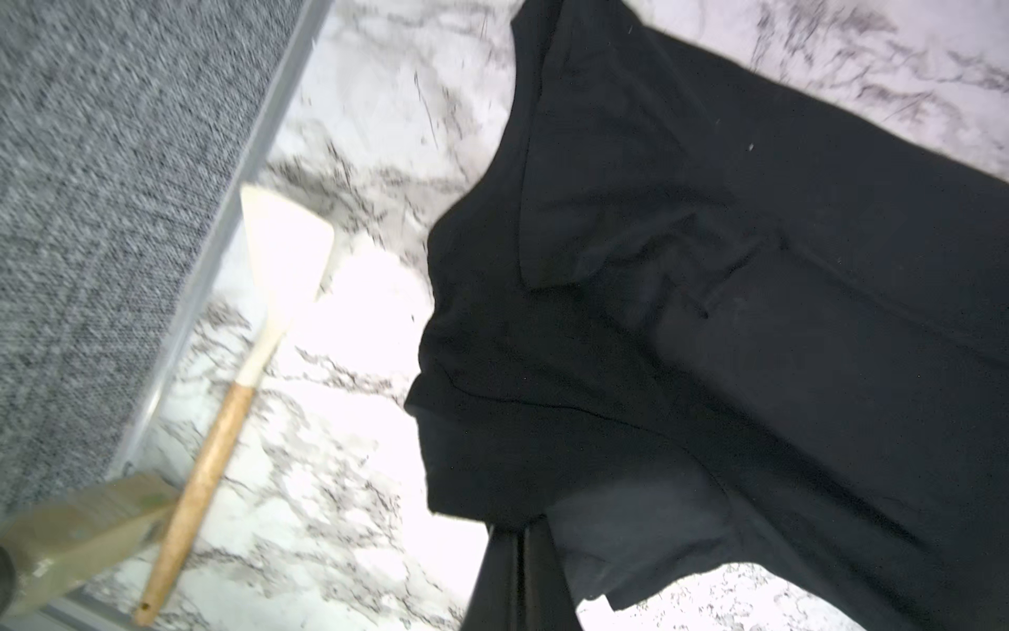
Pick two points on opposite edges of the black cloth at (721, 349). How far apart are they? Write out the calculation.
True size ≈ 35.9 cm
Edges: (702, 570), (746, 71)
Apparent size = √((746 - 702)² + (570 - 71)²) = 501 px
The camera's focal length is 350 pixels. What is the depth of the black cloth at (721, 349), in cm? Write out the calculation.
Depth = focal length · true size / apparent size = 350 · 35.9 / 501 = 25.1 cm
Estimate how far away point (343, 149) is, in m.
0.288
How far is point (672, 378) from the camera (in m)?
0.266
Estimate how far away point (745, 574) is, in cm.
26.5
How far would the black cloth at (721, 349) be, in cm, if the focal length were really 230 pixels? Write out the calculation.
Depth = focal length · true size / apparent size = 230 · 35.9 / 501 = 16.5 cm
